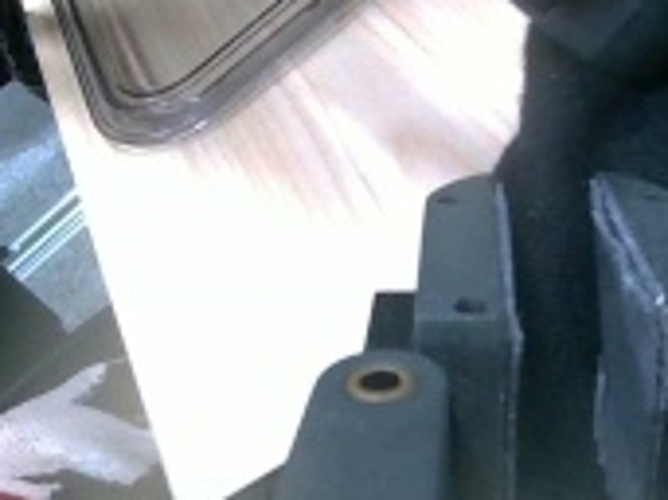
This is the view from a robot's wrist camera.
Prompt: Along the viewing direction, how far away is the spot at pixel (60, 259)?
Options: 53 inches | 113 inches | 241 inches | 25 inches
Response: 53 inches

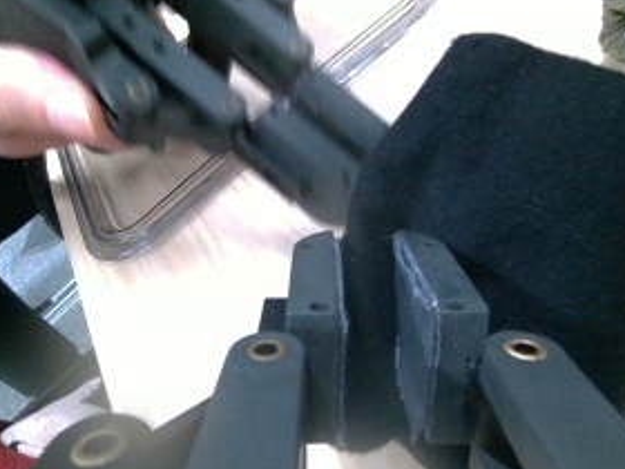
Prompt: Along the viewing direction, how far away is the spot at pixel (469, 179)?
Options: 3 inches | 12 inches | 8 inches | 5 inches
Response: 3 inches

